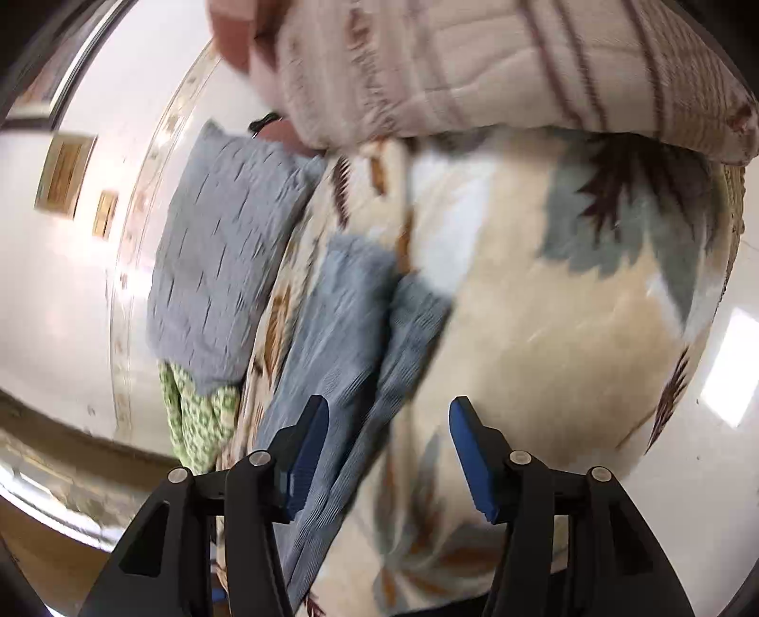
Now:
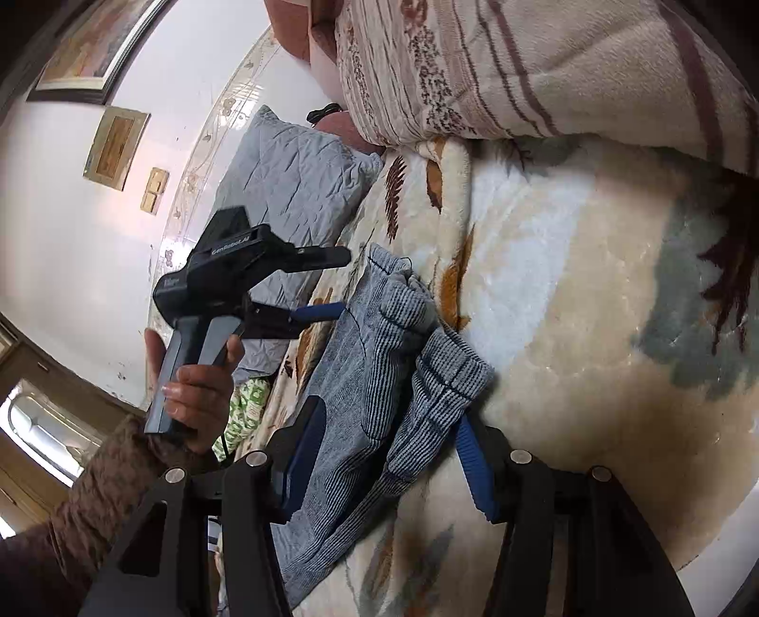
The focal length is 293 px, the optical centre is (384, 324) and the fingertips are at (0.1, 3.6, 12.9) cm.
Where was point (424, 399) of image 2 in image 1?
[402, 328]
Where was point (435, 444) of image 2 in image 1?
[416, 362]
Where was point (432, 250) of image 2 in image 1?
[383, 227]
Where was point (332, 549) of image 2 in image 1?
[341, 489]
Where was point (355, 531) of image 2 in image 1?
[359, 464]
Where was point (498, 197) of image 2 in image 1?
[431, 178]
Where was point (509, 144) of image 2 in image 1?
[436, 139]
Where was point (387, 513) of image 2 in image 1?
[384, 438]
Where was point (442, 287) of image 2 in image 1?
[396, 251]
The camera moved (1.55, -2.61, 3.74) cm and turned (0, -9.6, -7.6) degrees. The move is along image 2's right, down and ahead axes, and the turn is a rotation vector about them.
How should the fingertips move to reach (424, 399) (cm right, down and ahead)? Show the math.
Match in image 1: (402, 328)
Lens distortion: small
Without the rotation = (402, 328) rotated by (0, 9.6, 7.6) degrees = (451, 334)
Disparity in y = 334 - 399 = -65 px
Pixels from centre = 334 - 324 = 10 px
Depth = (focal length * move down - pixels from centre * move ahead) / disparity = (293 * (-2.61) - 10 * 3.74) / (-65) = (-764.73 - 37.4) / (-65) = -802.13 / (-65) = 12.3 cm
Right of the camera ≈ 1.7 cm
Down from the camera ≈ 3.3 cm
Offset = (right, down, depth) - fingertips = (1.7, 3.3, 12.3) - (0.1, 3.6, 12.9) = (1.6, -0.3, -0.6) cm
Between the fingers? yes
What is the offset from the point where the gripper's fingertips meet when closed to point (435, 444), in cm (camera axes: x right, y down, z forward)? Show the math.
Match in image 1: (416, 362)
Lens distortion: too large to triangulate
Depth ≈ 11.2 cm
Right of the camera ≈ 2.1 cm
Down from the camera ≈ 5.0 cm
Offset = (right, down, depth) - fingertips = (2.1, 5.0, 11.2) - (0.1, 3.6, 12.9) = (2.0, 1.4, -1.7) cm
Between the fingers? yes
